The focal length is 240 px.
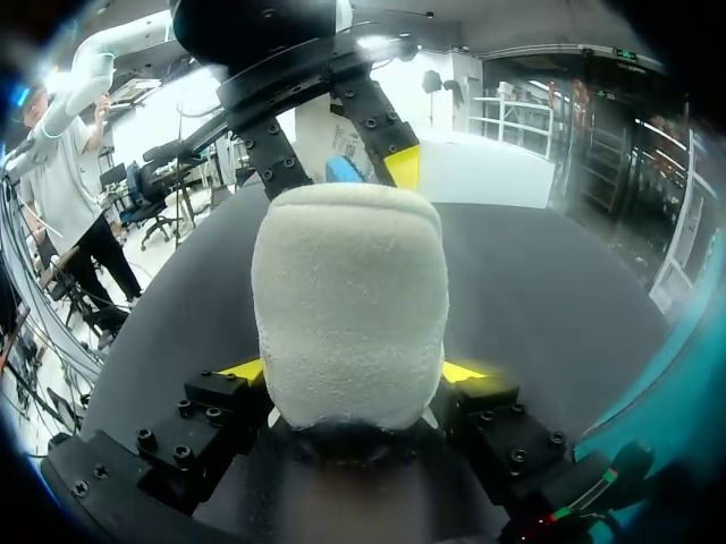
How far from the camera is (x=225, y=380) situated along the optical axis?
0.232ft

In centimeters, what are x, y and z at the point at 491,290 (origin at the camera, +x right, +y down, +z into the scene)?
(12.1, 1.4, 18.8)

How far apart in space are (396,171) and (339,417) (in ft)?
0.34

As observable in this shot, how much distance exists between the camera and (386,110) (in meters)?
0.10

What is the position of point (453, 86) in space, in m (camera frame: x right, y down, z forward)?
(1.902, -3.658, 3.274)

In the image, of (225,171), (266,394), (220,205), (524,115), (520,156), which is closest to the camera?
(266,394)

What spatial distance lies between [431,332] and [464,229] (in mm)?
253

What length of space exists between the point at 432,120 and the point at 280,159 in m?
4.94

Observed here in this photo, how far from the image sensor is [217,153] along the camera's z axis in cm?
162.5

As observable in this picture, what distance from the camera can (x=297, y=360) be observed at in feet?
0.22

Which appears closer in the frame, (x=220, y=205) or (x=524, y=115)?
(x=220, y=205)

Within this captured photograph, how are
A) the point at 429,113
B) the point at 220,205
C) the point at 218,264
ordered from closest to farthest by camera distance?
1. the point at 218,264
2. the point at 220,205
3. the point at 429,113

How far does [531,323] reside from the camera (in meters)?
0.15

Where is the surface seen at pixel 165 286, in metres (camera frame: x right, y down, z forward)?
(-0.225, 0.013, 0.218)

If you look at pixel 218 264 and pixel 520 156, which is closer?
pixel 218 264

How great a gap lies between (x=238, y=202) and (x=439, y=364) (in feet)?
1.52

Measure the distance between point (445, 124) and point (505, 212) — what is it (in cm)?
476.7

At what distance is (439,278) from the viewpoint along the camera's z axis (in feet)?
0.22

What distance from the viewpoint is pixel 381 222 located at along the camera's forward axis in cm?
6.1

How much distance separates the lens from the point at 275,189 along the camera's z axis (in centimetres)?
11.7

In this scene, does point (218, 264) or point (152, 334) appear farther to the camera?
point (218, 264)

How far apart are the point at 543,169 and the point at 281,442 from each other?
518 mm

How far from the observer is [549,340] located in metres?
0.14
